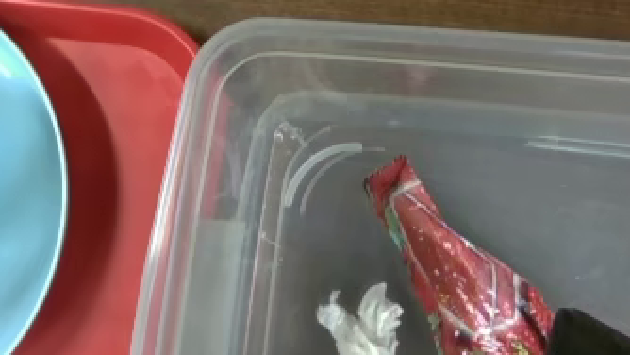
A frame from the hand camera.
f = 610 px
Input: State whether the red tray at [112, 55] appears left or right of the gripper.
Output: Left.
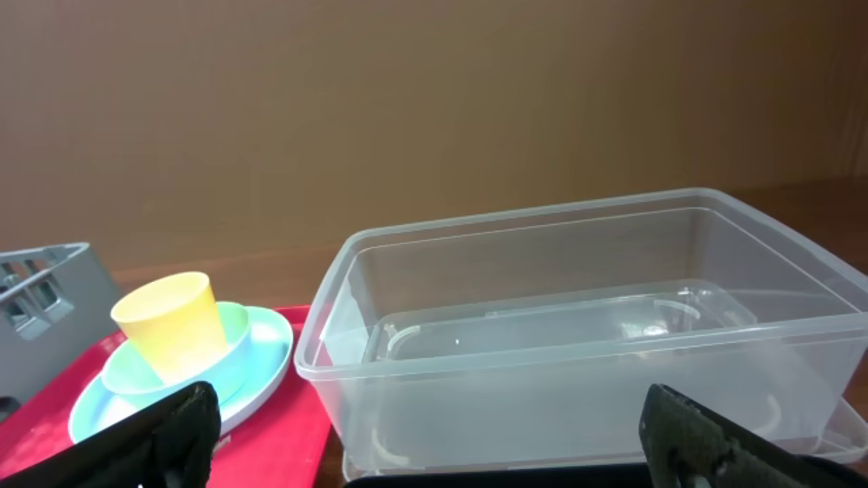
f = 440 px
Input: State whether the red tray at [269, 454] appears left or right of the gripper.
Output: Left.
